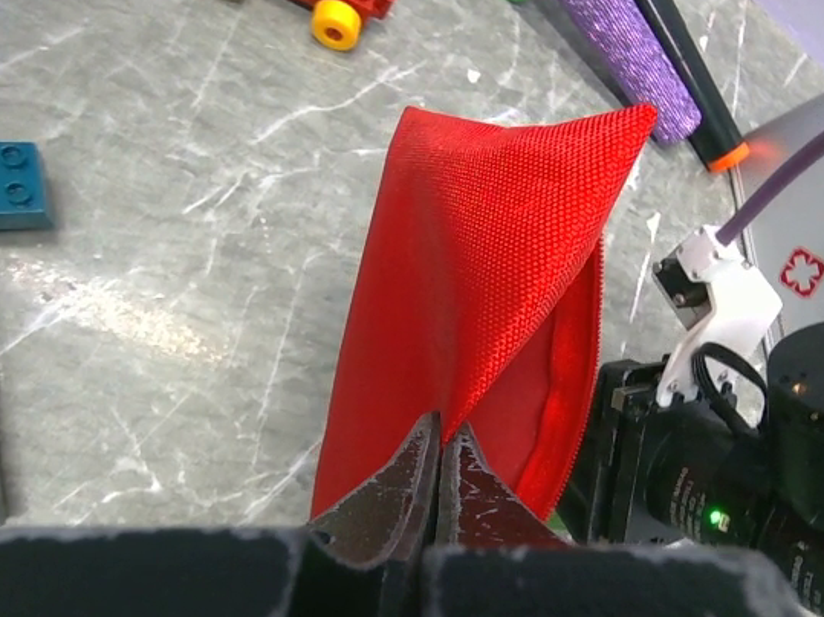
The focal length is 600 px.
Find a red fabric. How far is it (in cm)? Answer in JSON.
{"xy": [471, 326], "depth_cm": 13.2}
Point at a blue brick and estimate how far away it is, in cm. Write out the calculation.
Pixel: (17, 203)
Edge pixels: (19, 142), (19, 229)
Size in the image = 229 - 142 = 87 px
Physical size ~ 3.8 cm
Depth = focal length * physical size / size in the image = 600 * 3.8 / 87 = 26.2 cm
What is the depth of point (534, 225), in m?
0.128
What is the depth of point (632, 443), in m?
0.274
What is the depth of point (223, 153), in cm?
32.3
